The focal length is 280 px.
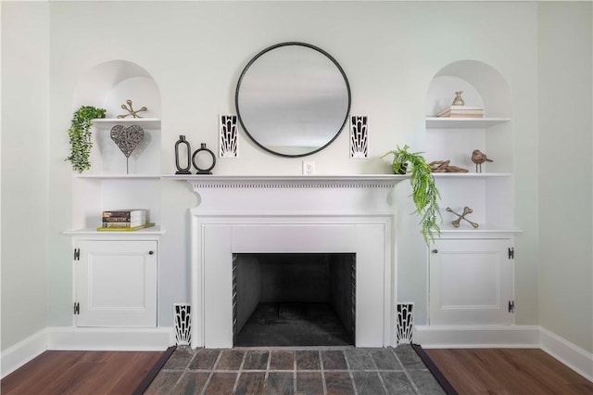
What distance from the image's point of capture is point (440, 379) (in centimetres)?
171

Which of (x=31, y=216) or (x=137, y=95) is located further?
(x=137, y=95)

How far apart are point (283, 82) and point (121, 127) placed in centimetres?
129

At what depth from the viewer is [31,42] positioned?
2.00m

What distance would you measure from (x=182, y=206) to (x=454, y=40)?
239 centimetres

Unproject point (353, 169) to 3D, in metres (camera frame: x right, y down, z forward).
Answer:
(0.43, -0.21, 2.13)

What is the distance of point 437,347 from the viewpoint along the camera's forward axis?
2105mm

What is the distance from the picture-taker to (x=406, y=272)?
2.13 metres

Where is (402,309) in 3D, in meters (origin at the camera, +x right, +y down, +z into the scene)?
(0.79, 0.84, 2.12)

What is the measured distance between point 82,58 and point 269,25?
142 cm

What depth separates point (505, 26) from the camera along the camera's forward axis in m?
2.13

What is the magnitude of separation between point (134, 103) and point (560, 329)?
3662 mm

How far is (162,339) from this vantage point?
6.86 feet

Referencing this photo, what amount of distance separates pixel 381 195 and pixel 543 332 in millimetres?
1574

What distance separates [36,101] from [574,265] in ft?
12.8

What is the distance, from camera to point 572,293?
1.92 metres

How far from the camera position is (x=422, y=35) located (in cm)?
212

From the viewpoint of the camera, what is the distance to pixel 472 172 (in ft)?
7.91

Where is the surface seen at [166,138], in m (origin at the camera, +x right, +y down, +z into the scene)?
(-0.97, -0.44, 2.11)
